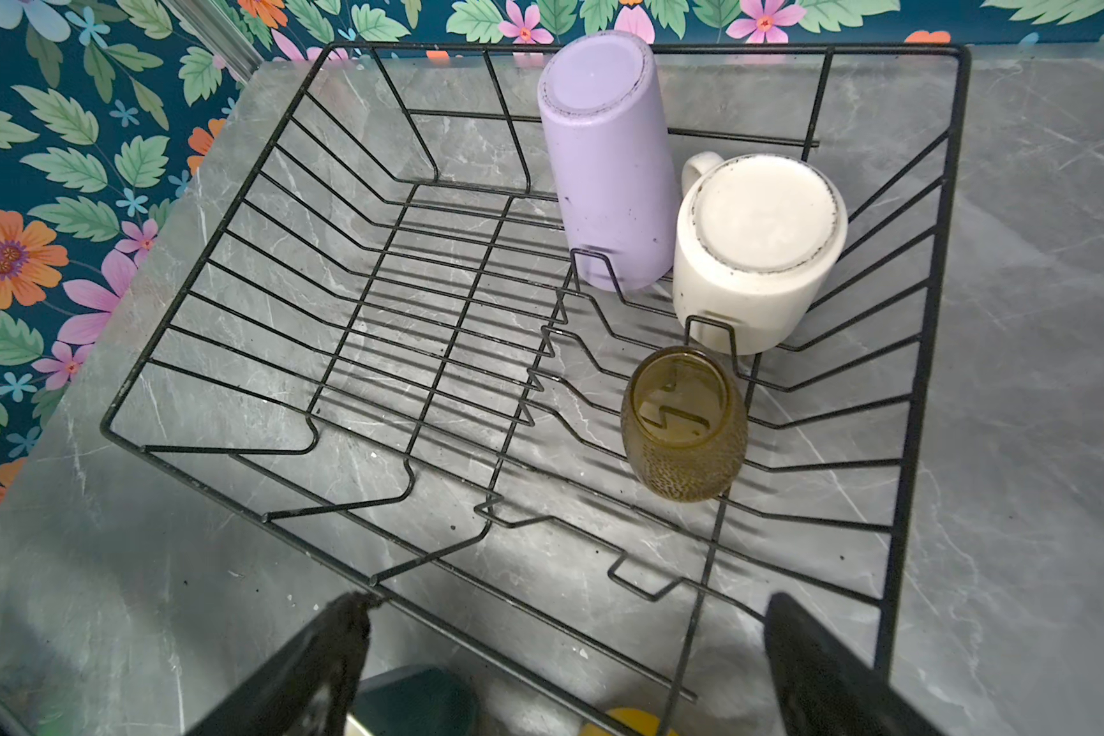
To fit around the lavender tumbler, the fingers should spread 6 centimeters.
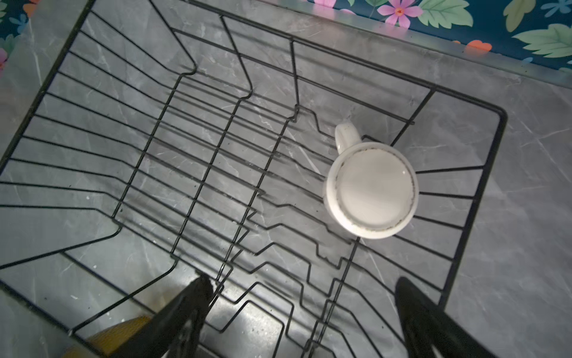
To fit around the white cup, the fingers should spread 8 centimeters.
